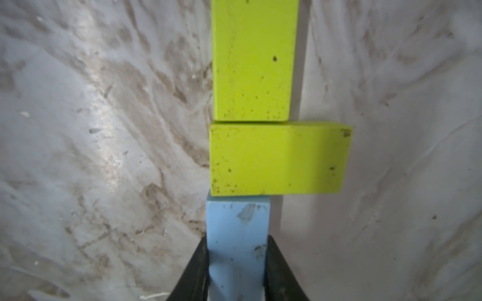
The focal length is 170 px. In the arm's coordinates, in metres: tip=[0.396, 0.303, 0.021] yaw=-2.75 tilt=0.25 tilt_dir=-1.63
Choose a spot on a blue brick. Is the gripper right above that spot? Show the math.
Blue brick: at (237, 229)
Going straight down, the gripper lands at: (238, 245)
Offset right in the picture ~ -0.002 m
Offset up in the picture ~ 0.020 m
Picture right, in the arm's axes = (cos(yaw), sin(yaw)) = (cos(-2.75), sin(-2.75)) = (-0.924, -0.382)
Picture up, in the arm's axes = (-sin(yaw), cos(yaw)) = (0.382, -0.924)
Move = offset right * picture right + offset up * picture up = -0.002 * (-0.924, -0.382) + 0.020 * (0.382, -0.924) = (0.009, -0.018) m
Goal = tip + move = (0.396, 0.303) + (0.009, -0.018) = (0.405, 0.285) m
Distance to move = sqrt(0.009**2 + (-0.018)**2) = 0.02012 m
Lined up (within 0.02 m)? 0.02012 >= 0.02, so no
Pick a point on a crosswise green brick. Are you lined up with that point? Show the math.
Crosswise green brick: at (279, 159)
Going straight down, the gripper lands at: (238, 245)
Offset right in the picture ~ 0.016 m
Offset up in the picture ~ 0.051 m
Picture right, in the arm's axes = (cos(yaw), sin(yaw)) = (cos(-2.75), sin(-2.75)) = (-0.924, -0.382)
Picture up, in the arm's axes = (-sin(yaw), cos(yaw)) = (0.382, -0.924)
Move = offset right * picture right + offset up * picture up = 0.016 * (-0.924, -0.382) + 0.051 * (0.382, -0.924) = (0.005, -0.053) m
Goal = tip + move = (0.396, 0.303) + (0.005, -0.053) = (0.401, 0.250) m
Distance to move = sqrt(0.005**2 + (-0.053)**2) = 0.053 m
Lined up (within 0.02 m)? 0.053 >= 0.02, so no
